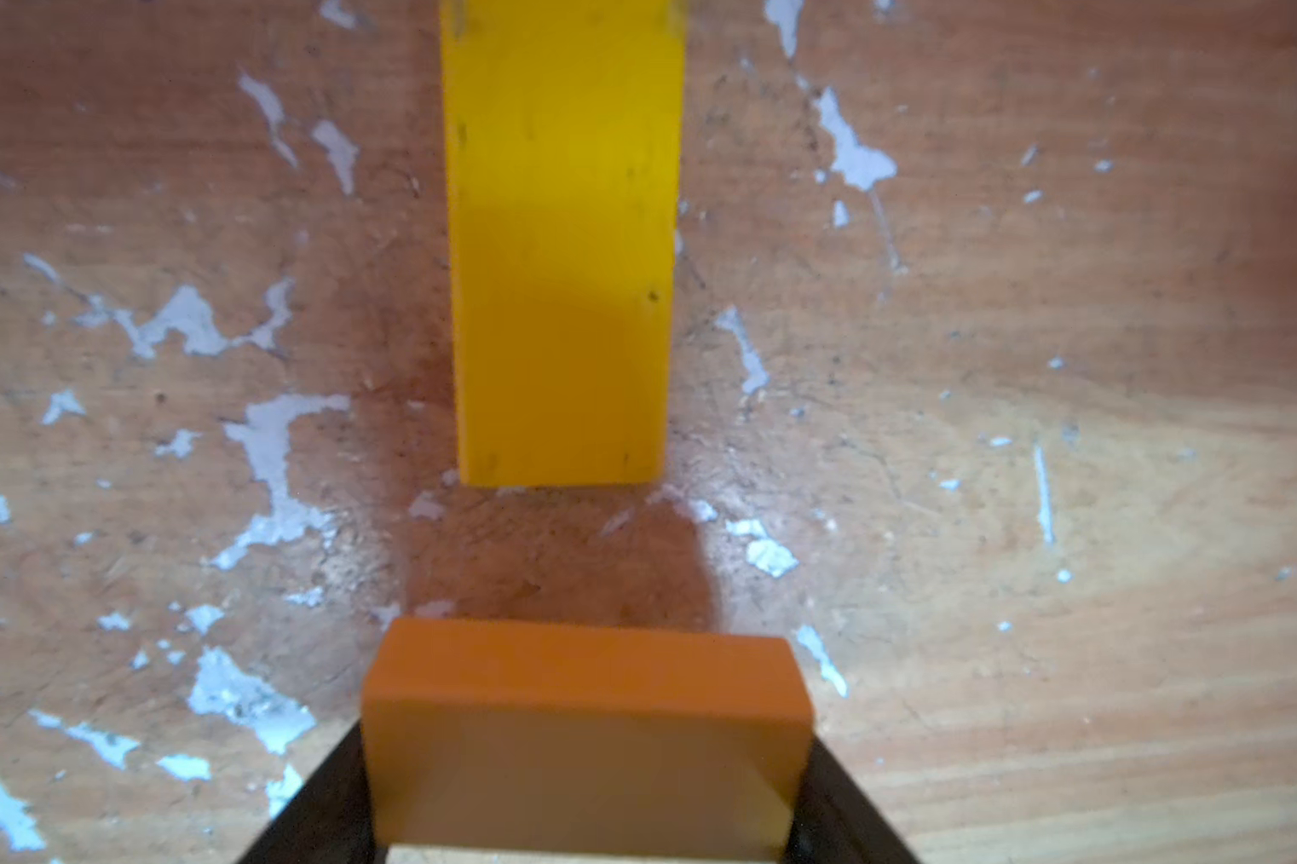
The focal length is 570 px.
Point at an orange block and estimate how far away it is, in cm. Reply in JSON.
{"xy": [544, 737], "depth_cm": 7.6}
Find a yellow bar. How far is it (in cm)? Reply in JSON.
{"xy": [561, 2], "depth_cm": 6.8}
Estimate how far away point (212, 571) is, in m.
0.095
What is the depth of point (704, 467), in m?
0.099
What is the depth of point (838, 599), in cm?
11.0
